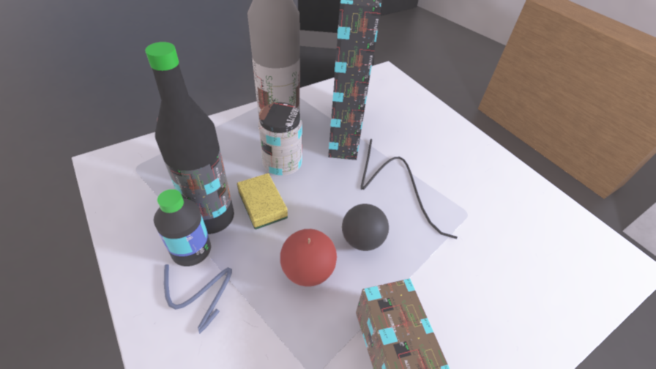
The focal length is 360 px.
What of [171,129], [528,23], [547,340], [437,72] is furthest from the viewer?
[437,72]

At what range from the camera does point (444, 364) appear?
40.7 centimetres

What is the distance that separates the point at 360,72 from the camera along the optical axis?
58.0 centimetres

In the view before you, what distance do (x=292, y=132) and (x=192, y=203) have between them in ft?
0.67

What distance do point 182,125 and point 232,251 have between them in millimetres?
223

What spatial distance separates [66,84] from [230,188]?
231.5 centimetres

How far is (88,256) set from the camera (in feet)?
5.01

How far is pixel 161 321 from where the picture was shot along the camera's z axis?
498mm

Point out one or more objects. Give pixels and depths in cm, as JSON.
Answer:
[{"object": "jar", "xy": [280, 138], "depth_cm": 61.2}, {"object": "ball", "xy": [365, 227], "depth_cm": 53.7}, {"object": "bottle", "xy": [181, 228], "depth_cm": 48.9}, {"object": "sponge", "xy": [262, 200], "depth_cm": 61.1}]

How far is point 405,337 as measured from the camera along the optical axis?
0.42 metres

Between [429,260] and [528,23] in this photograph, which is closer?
[429,260]

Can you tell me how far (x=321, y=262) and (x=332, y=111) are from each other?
0.28m

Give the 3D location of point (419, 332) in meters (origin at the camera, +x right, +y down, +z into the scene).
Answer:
(0.108, 0.175, 0.429)

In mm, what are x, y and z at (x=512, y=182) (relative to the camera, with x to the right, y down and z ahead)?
(361, -4, 712)

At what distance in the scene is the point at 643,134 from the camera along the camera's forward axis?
5.418 feet

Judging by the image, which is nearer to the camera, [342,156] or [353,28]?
[353,28]

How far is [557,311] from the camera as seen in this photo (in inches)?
21.26

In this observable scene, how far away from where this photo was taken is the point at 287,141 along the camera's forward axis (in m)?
0.62
